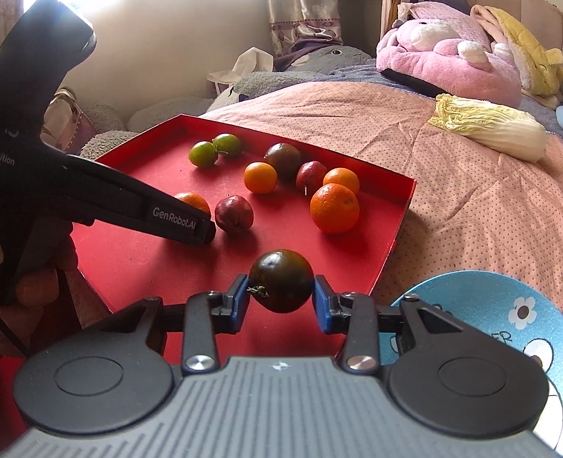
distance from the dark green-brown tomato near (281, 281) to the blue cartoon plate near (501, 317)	17.8 cm
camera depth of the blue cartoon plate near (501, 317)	15.2 cm
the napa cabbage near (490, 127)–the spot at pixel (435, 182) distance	17.7 cm
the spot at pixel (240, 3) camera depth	108.3 cm
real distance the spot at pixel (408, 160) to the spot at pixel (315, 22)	135.7 cm
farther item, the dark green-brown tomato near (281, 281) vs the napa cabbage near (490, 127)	the napa cabbage
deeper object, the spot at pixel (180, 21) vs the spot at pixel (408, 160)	the spot at pixel (180, 21)
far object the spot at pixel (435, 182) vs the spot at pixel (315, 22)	the spot at pixel (315, 22)
